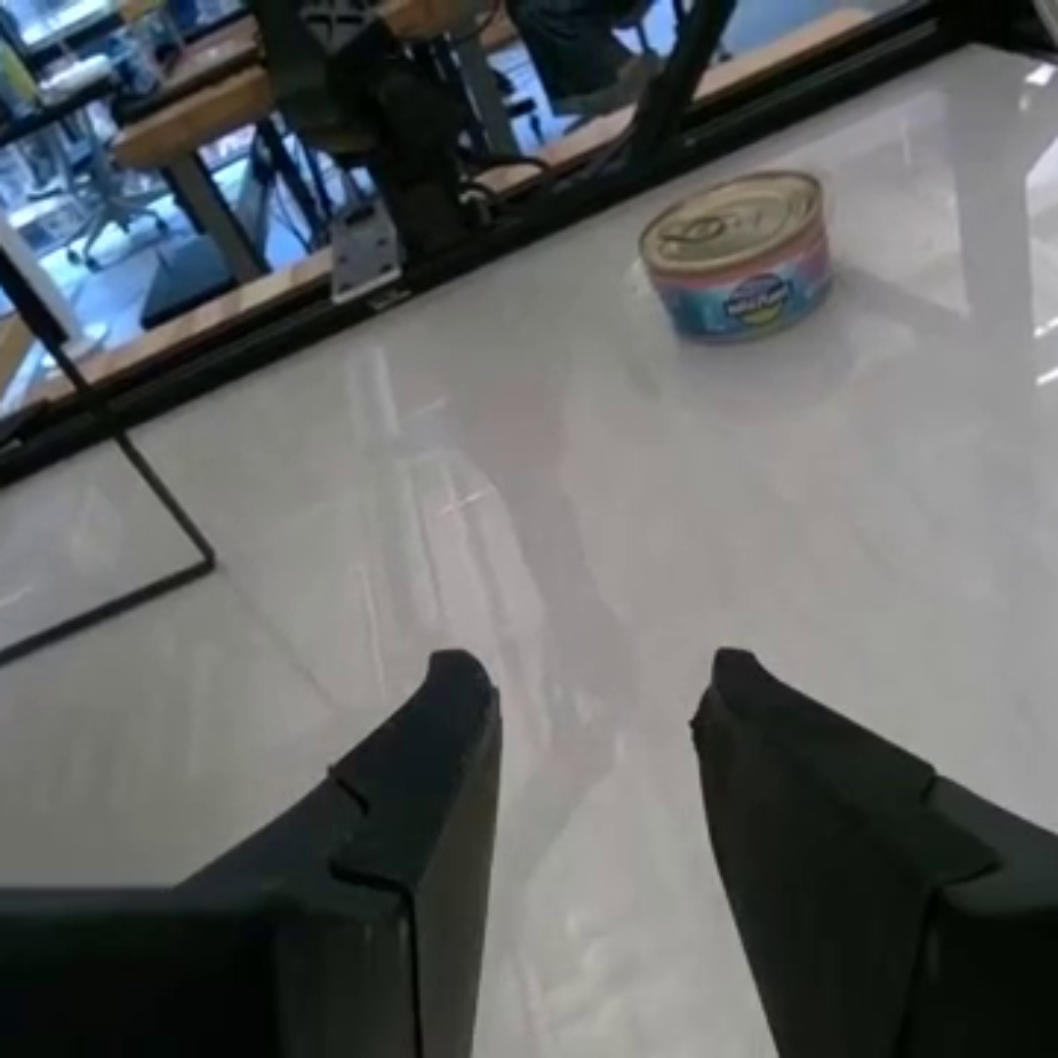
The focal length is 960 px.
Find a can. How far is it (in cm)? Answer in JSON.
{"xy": [736, 248], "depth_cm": 42.0}
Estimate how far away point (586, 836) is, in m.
0.278
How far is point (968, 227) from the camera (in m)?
0.439
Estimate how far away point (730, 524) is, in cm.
35.4
